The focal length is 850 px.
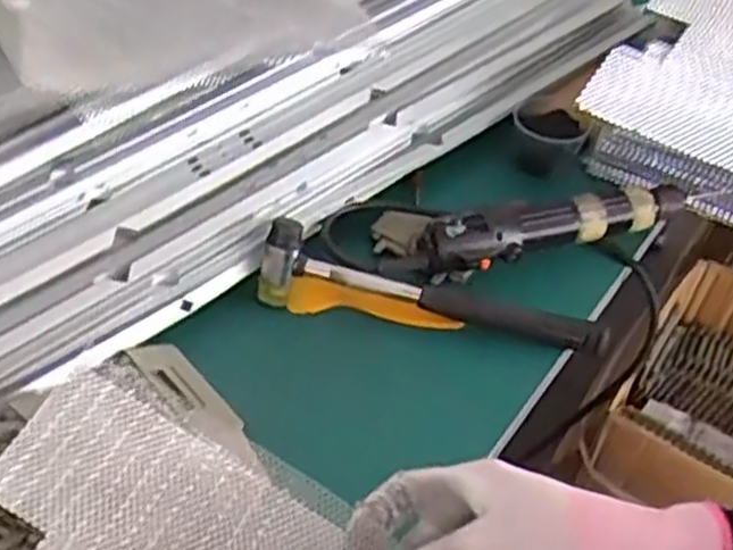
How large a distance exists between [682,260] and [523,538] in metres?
1.091

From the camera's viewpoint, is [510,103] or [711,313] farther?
[711,313]

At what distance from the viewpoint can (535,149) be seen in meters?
0.754

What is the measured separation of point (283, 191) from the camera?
2.065ft

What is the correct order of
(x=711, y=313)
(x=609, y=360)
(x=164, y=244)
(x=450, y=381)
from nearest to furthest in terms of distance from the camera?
(x=164, y=244) → (x=450, y=381) → (x=609, y=360) → (x=711, y=313)

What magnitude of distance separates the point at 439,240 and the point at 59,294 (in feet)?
0.875

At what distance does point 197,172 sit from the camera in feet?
2.082

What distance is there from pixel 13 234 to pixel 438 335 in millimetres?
305

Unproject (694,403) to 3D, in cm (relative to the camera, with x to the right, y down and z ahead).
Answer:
(31.7, 12.5, 83.7)

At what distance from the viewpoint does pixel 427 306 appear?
0.610 metres

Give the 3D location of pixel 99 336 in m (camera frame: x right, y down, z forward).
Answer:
(-0.173, 0.040, 0.549)

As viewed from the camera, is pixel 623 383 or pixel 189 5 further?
pixel 623 383

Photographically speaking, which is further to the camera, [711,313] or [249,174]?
[711,313]

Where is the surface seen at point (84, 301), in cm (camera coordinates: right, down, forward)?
(-18.1, 1.7, 54.3)

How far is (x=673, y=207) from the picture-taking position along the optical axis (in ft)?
2.210

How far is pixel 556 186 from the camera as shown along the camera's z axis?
2.418 feet

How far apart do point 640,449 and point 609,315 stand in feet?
0.372

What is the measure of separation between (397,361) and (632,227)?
211 mm

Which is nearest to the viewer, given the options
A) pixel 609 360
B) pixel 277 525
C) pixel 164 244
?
pixel 277 525

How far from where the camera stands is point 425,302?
24.02 inches

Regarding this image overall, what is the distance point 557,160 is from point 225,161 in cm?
29.6

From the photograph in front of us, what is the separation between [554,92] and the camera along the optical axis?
29.10 inches

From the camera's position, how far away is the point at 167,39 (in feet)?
1.978
